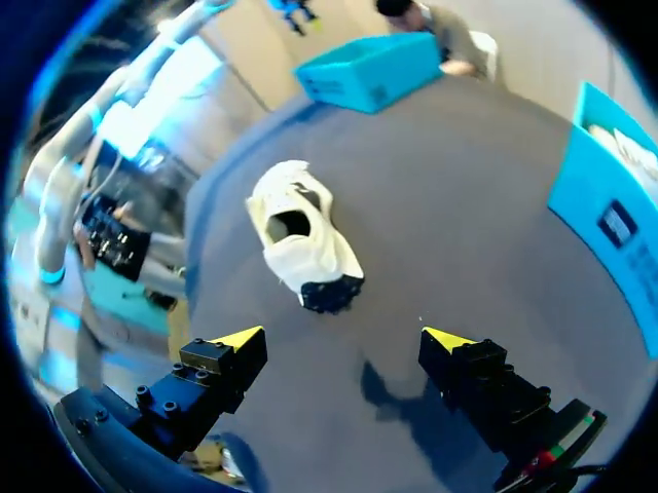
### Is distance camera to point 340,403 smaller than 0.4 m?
yes

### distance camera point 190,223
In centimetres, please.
Around 61 cm.

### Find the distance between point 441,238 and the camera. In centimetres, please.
Point 441,238 sits about 25 cm away.

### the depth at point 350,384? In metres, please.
Point 350,384 sits about 0.22 m away.

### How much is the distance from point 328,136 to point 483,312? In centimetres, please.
Looks like 47 cm.

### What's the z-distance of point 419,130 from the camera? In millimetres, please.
Its depth is about 352 mm.

